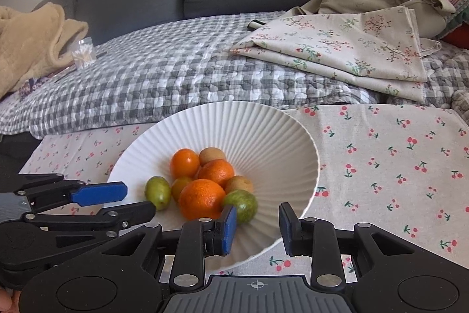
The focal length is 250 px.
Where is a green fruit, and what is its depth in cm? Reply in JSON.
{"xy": [245, 202], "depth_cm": 18.3}
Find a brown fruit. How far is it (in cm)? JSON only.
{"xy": [238, 181], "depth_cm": 20.9}
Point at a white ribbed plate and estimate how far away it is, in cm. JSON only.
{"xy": [267, 147], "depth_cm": 25.4}
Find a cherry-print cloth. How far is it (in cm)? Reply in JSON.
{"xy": [411, 171], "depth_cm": 22.1}
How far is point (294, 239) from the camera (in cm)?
9.5
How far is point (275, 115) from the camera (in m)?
0.269
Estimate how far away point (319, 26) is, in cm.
42.8
